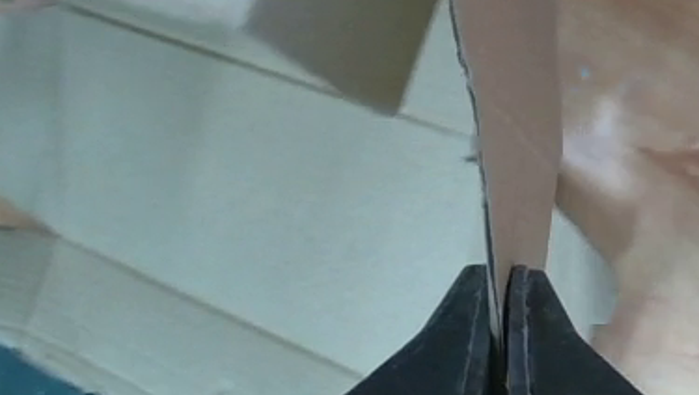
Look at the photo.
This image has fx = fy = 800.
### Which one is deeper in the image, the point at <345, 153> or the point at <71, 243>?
Of the point at <71, 243> and the point at <345, 153>, the one farther from the camera is the point at <71, 243>.

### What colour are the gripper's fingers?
black

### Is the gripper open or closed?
closed on a thin strip

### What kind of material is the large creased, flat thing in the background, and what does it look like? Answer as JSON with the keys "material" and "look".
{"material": "cardboard or paper-like", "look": "pale grey with fold lines"}

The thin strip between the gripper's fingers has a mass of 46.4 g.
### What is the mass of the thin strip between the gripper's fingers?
46.4 g

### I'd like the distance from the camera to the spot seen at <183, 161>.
Relative to the camera, the spot seen at <183, 161> sits at a depth of 290 millimetres.

